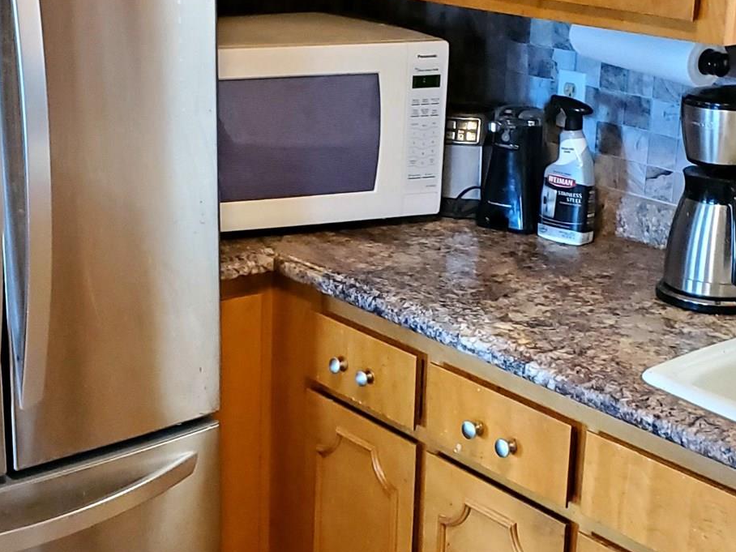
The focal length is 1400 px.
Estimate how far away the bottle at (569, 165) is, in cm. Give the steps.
Opposite edges: (574, 99), (564, 244)
True size: about 26.7 cm
Size in the image = sqrt((574 - 564)^2 + (244 - 99)^2) = 145 px
Distance from the camera = focal length * true size / size in the image = 1400 * 26.7 / 145 = 257.8 cm
